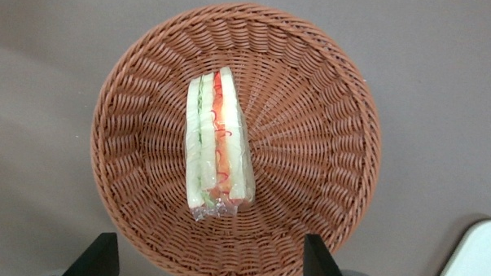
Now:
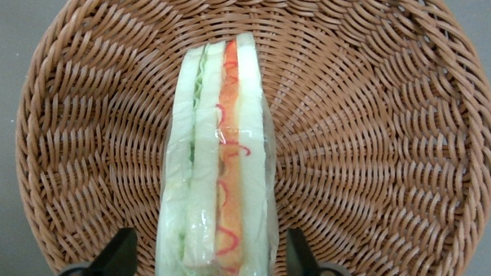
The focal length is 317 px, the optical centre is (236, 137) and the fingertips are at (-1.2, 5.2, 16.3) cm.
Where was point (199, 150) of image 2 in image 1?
[203, 135]
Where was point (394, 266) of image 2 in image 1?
[335, 204]
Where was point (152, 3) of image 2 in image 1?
[167, 54]
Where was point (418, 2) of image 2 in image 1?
[321, 42]
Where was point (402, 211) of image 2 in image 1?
[337, 169]
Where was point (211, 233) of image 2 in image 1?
[214, 174]
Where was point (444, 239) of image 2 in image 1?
[358, 180]
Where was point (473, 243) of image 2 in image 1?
[373, 179]
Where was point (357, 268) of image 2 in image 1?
[315, 211]
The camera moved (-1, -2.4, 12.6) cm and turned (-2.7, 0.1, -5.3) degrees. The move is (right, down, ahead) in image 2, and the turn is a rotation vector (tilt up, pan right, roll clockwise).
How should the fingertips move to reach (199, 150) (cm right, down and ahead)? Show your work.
Same point in image 1: (203, 135)
Lens distortion: small
Without the rotation = (203, 135) rotated by (2.7, -0.1, 5.3) degrees = (203, 117)
Parallax in y = 117 - 150 = -33 px
Pixels from centre = 117 - 137 = -20 px
Depth = (focal length * move down - pixels from centre * move ahead) / parallax = (317 * (-2.4) - (-20) * 12.6) / (-33) = (-760.8 - (-252)) / (-33) = -508.8 / (-33) = 15.4 cm
Right of the camera = (x - centre x) * depth / focal length = (199 - 236) * 15.4 / 317 = -1.8 cm
Down from the camera = (y - centre y) * depth / focal length = (150 - 137) * 15.4 / 317 = 0.6 cm
From the fingertips = (right, down, depth) - fingertips = (-1.8, 0.6, 15.4) - (-1.2, 5.2, 16.3) = (-0.6, -4.6, -0.9) cm
Is that point where the fingertips would close? no
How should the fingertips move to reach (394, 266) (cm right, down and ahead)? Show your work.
Same point in image 1: (335, 204)
Lens distortion: small
Without the rotation = (335, 204) rotated by (2.7, -0.1, 5.3) degrees = (328, 197)
Parallax in y = 197 - 266 = -69 px
Pixels from centre = 197 - 137 = 60 px
Depth = (focal length * move down - pixels from centre * move ahead) / parallax = (317 * (-2.4) - 60 * 12.6) / (-69) = (-760.8 - 756) / (-69) = -1516.8 / (-69) = 22.0 cm
Right of the camera = (x - centre x) * depth / focal length = (394 - 236) * 22.0 / 317 = 11.0 cm
Down from the camera = (y - centre y) * depth / focal length = (266 - 137) * 22.0 / 317 = 9.0 cm
From the fingertips = (right, down, depth) - fingertips = (11.0, 9.0, 22.0) - (-1.2, 5.2, 16.3) = (12.2, 3.8, 5.7) cm
Is that point where the fingertips would close? no
